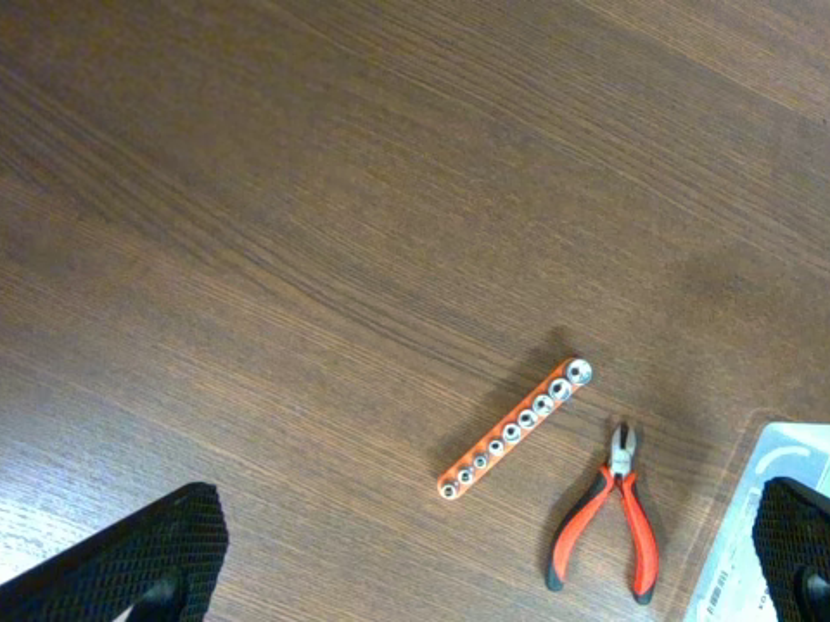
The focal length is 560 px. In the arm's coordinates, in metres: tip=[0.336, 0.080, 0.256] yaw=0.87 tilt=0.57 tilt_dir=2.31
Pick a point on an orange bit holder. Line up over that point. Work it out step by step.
Orange bit holder: pixel (479, 450)
Spot straight below the gripper: (458, 411)
Gap right in the image ≈ 0.014 m
Gap up in the image ≈ -0.024 m
Image right, in the arm's axes = (cos(yaw), sin(yaw)) = (cos(0.87), sin(0.87)) = (0.645, 0.764)
Image up, in the arm's axes = (-sin(yaw), cos(yaw)) = (-0.764, 0.645)
Move = gap right × image right + gap up × image up = 0.014 × (0.645, 0.764) + (-0.024) × (-0.764, 0.645) = (0.027, -0.005) m
Goal = tip + move = (0.336, 0.080) + (0.027, -0.005) = (0.363, 0.075) m
Distance to move = √(0.027² + (-0.005)²) = 0.027 m
Lined up before the move (within 0.02 m)? 0.027 ≥ 0.02, so no
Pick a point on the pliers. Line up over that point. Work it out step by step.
Pliers: pixel (618, 474)
Spot straight below the gripper: (458, 411)
Gap right in the image ≈ 0.102 m
Gap up in the image ≈ -0.039 m
Image right, in the arm's axes = (cos(yaw), sin(yaw)) = (cos(0.87), sin(0.87)) = (0.645, 0.764)
Image up, in the arm's axes = (-sin(yaw), cos(yaw)) = (-0.764, 0.645)
Move = gap right × image right + gap up × image up = 0.102 × (0.645, 0.764) + (-0.039) × (-0.764, 0.645) = (0.096, 0.053) m
Goal = tip + move = (0.336, 0.080) + (0.096, 0.053) = (0.432, 0.133) m
Distance to move = √(0.096² + 0.053²) = 0.110 m
Lined up before the move (within 0.02 m)? 0.110 ≥ 0.02, so no
